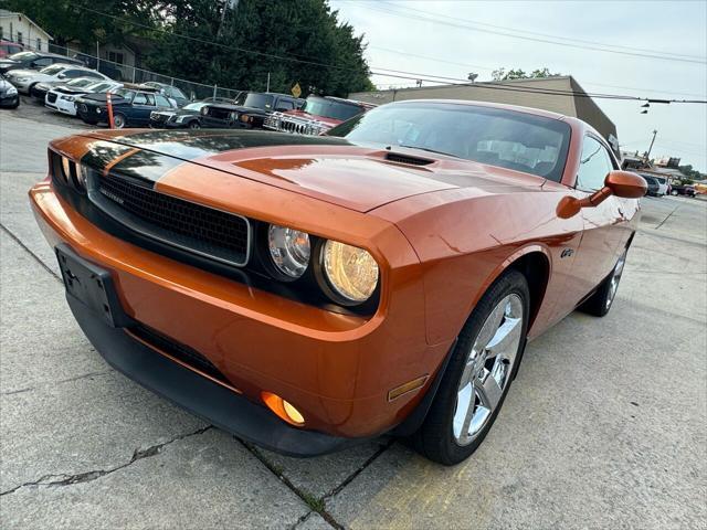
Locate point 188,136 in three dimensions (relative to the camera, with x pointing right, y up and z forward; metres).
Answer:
(-0.64, 0.50, 1.91)

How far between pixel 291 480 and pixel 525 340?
3.74ft

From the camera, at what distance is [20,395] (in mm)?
1935

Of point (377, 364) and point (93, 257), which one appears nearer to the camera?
point (377, 364)

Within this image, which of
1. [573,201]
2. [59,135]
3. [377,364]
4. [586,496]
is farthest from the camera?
[59,135]

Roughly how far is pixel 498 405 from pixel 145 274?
4.90 ft

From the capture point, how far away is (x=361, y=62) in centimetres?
4150

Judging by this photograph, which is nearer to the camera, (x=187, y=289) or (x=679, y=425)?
(x=187, y=289)

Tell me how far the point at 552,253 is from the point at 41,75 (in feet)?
68.3

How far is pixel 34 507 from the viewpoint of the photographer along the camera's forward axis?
4.78 feet

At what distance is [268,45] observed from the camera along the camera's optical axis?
3394 cm

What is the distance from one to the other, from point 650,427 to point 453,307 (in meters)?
1.67

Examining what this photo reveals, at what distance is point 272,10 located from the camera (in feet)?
110

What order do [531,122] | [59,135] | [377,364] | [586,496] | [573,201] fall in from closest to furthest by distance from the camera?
[377,364] < [586,496] < [573,201] < [531,122] < [59,135]

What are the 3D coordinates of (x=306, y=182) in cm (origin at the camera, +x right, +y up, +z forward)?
(-13, 24, 141)

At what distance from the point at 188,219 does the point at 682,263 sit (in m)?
8.21

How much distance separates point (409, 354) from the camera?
4.30 ft

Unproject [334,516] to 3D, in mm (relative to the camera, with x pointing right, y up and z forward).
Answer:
(-62, -807, 1586)

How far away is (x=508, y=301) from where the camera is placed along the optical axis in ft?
6.21

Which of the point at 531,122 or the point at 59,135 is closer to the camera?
the point at 531,122

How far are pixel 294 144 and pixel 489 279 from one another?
3.36 feet

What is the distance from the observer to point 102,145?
5.92ft

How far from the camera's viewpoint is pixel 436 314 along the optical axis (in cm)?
136
